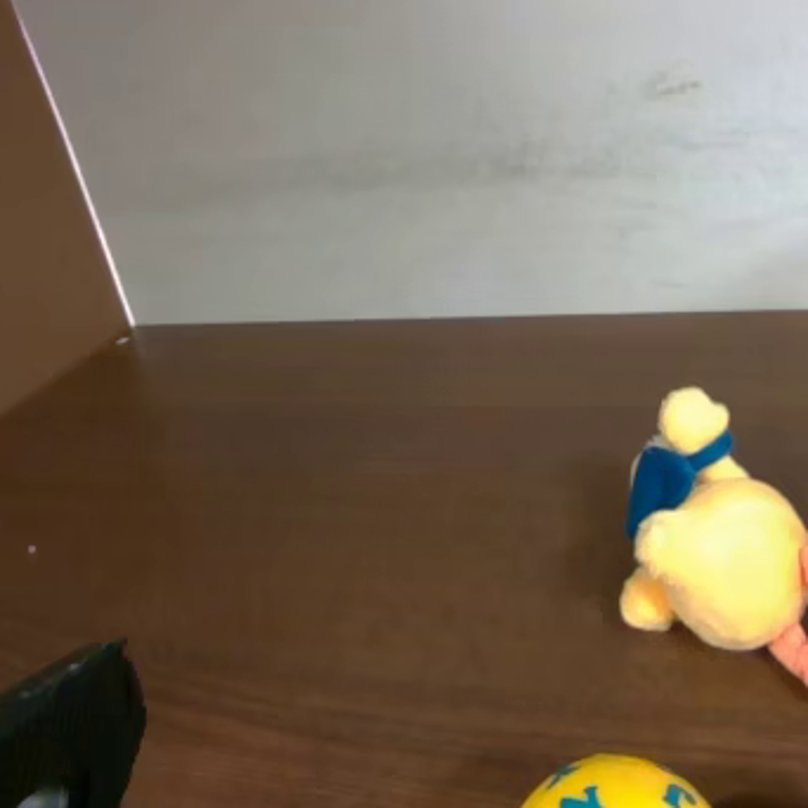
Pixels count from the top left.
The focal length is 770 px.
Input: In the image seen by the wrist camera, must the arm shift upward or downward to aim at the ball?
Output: down
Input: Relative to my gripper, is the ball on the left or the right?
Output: right
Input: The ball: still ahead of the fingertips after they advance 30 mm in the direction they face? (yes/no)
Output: yes
